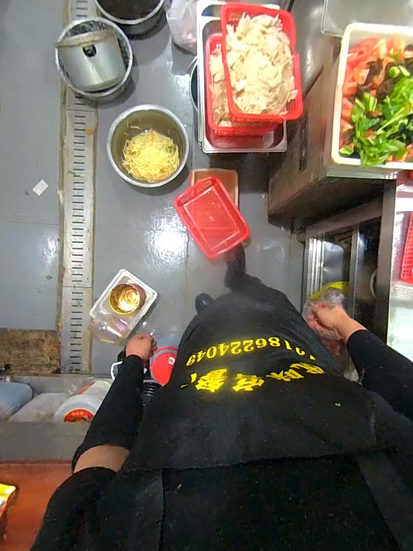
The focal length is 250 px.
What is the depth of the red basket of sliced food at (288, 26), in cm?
82.6
